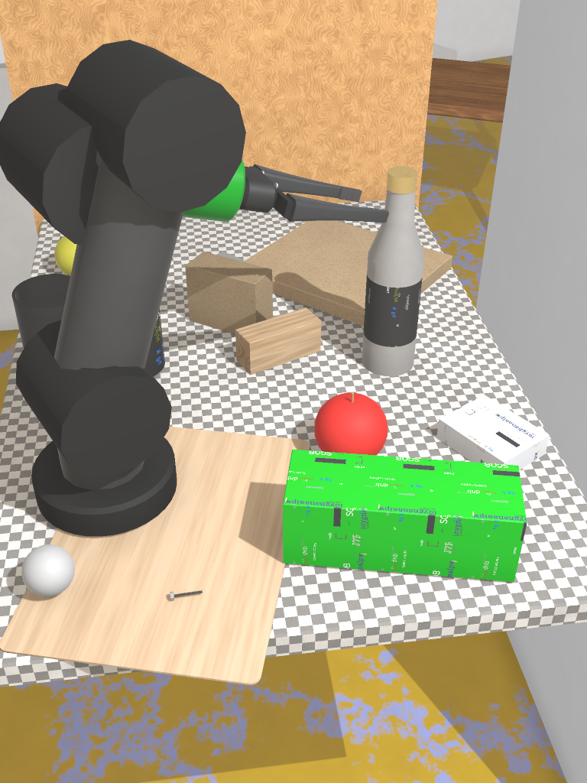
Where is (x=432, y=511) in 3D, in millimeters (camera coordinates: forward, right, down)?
(725, 114, 98)

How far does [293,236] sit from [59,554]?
0.649m

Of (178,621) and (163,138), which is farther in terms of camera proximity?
(178,621)

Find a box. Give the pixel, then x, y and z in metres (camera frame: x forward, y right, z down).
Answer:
[228, 292], at (1.044, -0.077, -0.116)

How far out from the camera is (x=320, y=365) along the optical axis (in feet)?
3.357

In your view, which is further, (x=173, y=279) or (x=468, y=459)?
(x=173, y=279)

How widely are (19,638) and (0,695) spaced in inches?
31.95

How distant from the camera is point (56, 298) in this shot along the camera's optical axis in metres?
1.014

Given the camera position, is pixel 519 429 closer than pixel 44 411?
No

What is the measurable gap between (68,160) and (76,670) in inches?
15.64

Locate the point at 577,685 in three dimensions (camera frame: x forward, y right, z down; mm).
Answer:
(1242, 398, 412)

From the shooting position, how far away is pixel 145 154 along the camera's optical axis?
2.078 feet

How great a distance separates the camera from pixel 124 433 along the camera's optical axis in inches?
29.72

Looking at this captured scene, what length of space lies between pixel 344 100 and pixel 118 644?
0.876 meters

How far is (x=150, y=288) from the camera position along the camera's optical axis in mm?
716

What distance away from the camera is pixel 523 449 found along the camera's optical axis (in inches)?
33.95

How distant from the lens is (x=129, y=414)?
0.747 m

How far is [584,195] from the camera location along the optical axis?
110.2 cm
